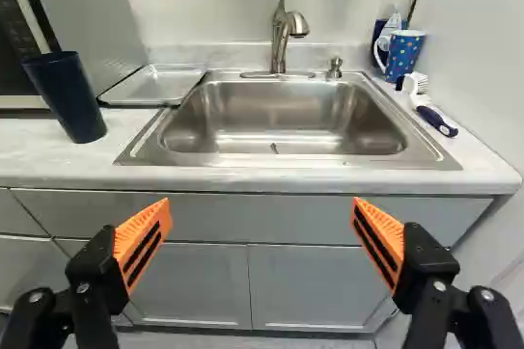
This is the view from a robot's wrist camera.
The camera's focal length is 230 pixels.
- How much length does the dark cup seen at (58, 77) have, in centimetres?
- around 17 centimetres
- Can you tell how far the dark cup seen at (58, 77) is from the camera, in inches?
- 15 inches or so.
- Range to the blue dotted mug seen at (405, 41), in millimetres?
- It's roughly 630 millimetres from the lens.
